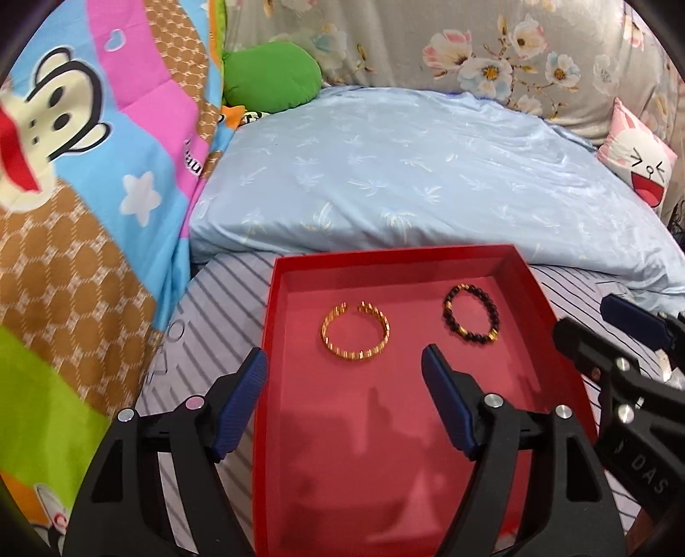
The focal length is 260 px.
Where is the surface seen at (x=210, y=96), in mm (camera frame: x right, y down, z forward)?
(-263, -364, 384)

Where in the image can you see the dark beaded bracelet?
[470,314]

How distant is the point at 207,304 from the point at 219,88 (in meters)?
0.482

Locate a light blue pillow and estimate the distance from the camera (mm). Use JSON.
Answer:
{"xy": [406, 172], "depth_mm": 352}

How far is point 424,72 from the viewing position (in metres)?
0.691

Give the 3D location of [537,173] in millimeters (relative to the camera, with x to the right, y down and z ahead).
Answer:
(380, -204, 379)

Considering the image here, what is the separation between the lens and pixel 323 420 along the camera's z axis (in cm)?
18.0

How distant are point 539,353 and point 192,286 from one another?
378mm

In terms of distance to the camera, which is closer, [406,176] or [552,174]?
[406,176]

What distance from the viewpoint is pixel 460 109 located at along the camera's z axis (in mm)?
641

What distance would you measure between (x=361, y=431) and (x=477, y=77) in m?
1.083

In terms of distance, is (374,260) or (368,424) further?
(374,260)

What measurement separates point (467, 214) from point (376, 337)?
7.36 inches

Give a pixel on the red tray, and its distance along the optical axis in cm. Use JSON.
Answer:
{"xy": [274, 300], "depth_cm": 21.1}

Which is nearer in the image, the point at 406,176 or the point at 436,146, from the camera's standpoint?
the point at 406,176

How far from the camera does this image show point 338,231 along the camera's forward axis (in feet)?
0.921

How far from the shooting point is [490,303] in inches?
9.23

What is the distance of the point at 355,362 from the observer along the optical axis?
0.211 meters

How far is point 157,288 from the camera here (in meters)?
0.243

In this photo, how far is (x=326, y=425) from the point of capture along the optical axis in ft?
0.580

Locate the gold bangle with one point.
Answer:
(355, 330)

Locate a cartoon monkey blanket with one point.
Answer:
(86, 172)
